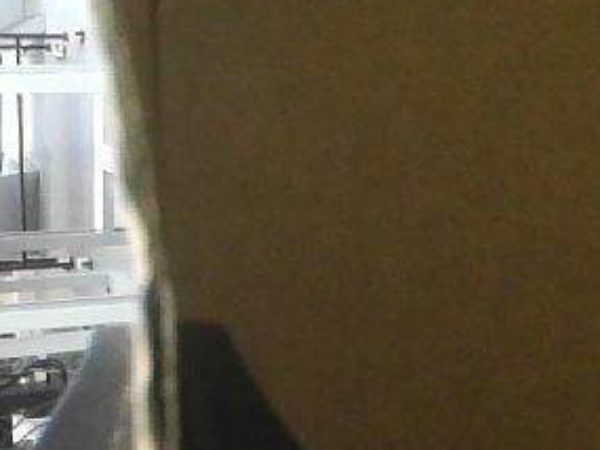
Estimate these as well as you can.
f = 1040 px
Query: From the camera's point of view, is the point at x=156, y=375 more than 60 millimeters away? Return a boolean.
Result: true
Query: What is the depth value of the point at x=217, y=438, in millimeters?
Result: 92 millimeters
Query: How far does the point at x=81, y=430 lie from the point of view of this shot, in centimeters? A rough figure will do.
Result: 9 centimeters
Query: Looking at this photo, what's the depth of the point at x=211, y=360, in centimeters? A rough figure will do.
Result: 11 centimeters
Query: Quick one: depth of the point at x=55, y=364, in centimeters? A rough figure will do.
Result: 348 centimeters
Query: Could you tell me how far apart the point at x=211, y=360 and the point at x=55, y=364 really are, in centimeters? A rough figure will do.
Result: 350 centimeters
